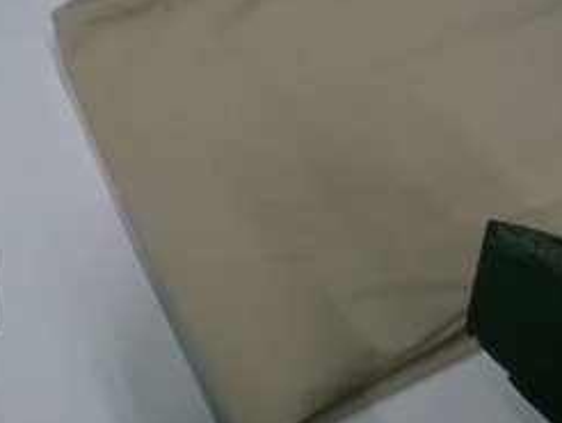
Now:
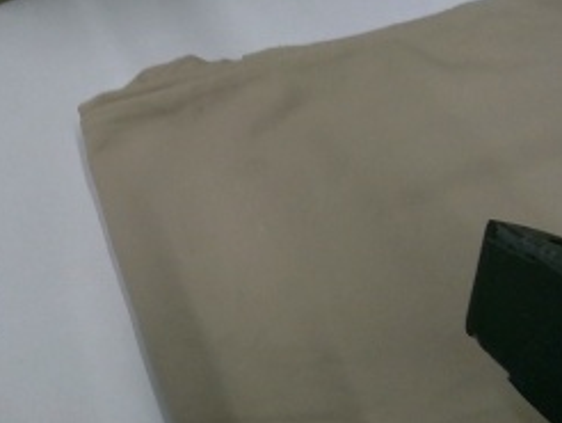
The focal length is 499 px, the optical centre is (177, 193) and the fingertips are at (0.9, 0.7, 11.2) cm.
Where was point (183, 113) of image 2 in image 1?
[153, 12]
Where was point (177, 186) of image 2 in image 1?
[151, 76]
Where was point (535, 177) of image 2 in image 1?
[481, 49]
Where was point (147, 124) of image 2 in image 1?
[119, 22]
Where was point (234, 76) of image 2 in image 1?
out of view
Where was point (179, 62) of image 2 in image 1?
out of view
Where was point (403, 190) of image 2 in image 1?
[362, 67]
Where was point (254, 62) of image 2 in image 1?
out of view
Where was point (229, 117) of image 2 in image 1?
[197, 12]
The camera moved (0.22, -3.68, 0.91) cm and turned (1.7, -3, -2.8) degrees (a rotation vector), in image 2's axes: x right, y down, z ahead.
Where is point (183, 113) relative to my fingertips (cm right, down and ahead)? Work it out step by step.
Match in image 1: (153, 12)
Lens distortion: small
With the camera's turn undone = (153, 12) rotated by (-1.7, 3, 2.8) degrees = (188, 28)
Disparity in y = 28 - 113 = -85 px
Pixels from centre = 28 - 193 = -165 px
Depth = (focal length * move down - pixels from centre * move ahead) / disparity = (499 * (-3.68) - (-165) * 0.91) / (-85) = (-1836.32 - (-150.15)) / (-85) = -1686.17 / (-85) = 19.8 cm
Right of the camera = (x - centre x) * depth / focal length = (183 - 177) * 19.8 / 499 = 0.2 cm
Down from the camera = (y - centre y) * depth / focal length = (113 - 193) * 19.8 / 499 = -3.2 cm
Offset = (right, down, depth) - fingertips = (0.2, -3.2, 19.8) - (0.9, 0.7, 11.2) = (-0.7, -3.9, 8.6) cm
Between the fingers? no
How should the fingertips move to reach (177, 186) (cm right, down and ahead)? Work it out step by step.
Match in image 1: (151, 76)
Lens distortion: small
With the camera's turn undone = (151, 76) rotated by (-1.7, 3, 2.8) degrees = (183, 91)
Disparity in y = 91 - 186 = -95 px
Pixels from centre = 91 - 193 = -102 px
Depth = (focal length * move down - pixels from centre * move ahead) / disparity = (499 * (-3.68) - (-102) * 0.91) / (-95) = (-1836.32 - (-92.82)) / (-95) = -1743.5 / (-95) = 18.4 cm
Right of the camera = (x - centre x) * depth / focal length = (177 - 177) * 18.4 / 499 = 0.0 cm
Down from the camera = (y - centre y) * depth / focal length = (186 - 193) * 18.4 / 499 = -0.3 cm
Offset = (right, down, depth) - fingertips = (0.0, -0.3, 18.4) - (0.9, 0.7, 11.2) = (-0.9, -1.0, 7.2) cm
Between the fingers? no
